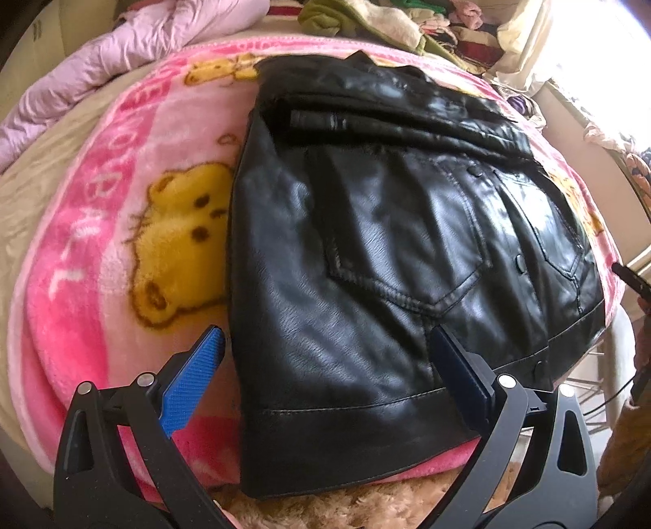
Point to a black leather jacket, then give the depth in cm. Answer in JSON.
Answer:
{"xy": [387, 252], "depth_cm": 15.4}

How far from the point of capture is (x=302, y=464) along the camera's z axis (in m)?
0.079

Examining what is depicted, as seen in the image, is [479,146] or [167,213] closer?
[167,213]

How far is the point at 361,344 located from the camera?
0.407ft

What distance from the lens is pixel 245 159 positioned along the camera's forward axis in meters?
0.169

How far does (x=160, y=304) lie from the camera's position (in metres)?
0.126

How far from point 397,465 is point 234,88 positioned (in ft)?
1.403

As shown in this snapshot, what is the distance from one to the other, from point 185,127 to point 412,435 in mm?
331

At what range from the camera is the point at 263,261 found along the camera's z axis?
0.125m

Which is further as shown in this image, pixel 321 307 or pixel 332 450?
pixel 321 307

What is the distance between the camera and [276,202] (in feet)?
0.516

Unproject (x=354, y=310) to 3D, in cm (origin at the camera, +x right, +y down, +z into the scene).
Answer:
(1.6, 2.8, 13.4)

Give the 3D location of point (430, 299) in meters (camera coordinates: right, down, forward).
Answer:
(0.065, 0.025, 0.145)

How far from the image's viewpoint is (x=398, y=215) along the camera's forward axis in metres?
0.171

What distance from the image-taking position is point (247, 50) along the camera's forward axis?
0.389m

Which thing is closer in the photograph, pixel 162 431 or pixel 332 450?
pixel 162 431

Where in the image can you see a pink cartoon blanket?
[101,227]

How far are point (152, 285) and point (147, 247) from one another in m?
0.031

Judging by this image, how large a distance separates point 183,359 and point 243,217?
8.8cm
